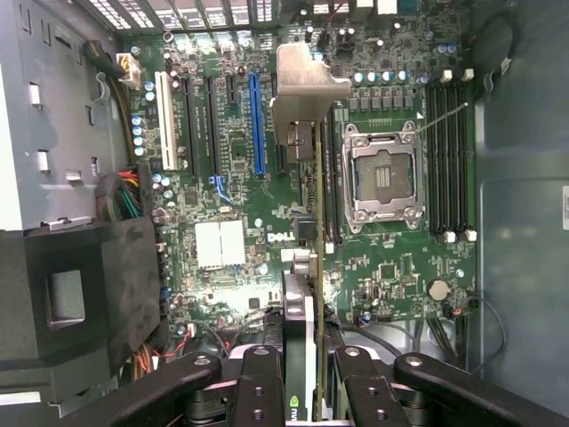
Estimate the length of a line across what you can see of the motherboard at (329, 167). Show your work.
Actual span ~ 30.4 cm
Edge pixels: (152, 182), (473, 155)
Apparent span = sqrt((473 - 152)**2 + (182 - 155)**2) = 322 px
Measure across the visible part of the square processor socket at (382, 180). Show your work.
Actual span ~ 8.2 cm
Edge pixels: (380, 134), (384, 221)
Apparent span = sqrt((384 - 380)**2 + (221 - 134)**2) = 87 px
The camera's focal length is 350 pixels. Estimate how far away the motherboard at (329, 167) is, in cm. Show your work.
Distance from the camera = focal length * actual span / apparent span = 350 * 30.4 / 322 = 33.0 cm
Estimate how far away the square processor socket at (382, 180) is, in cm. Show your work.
Distance from the camera = focal length * actual span / apparent span = 350 * 8.2 / 87 = 33.0 cm
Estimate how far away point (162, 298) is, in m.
0.329
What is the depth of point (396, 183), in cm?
33.2
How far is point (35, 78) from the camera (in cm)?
20.4
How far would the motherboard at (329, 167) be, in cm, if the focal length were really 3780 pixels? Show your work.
Distance from the camera = focal length * actual span / apparent span = 3780 * 30.4 / 322 = 356.9 cm
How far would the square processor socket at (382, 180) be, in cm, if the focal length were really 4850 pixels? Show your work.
Distance from the camera = focal length * actual span / apparent span = 4850 * 8.2 / 87 = 457.1 cm
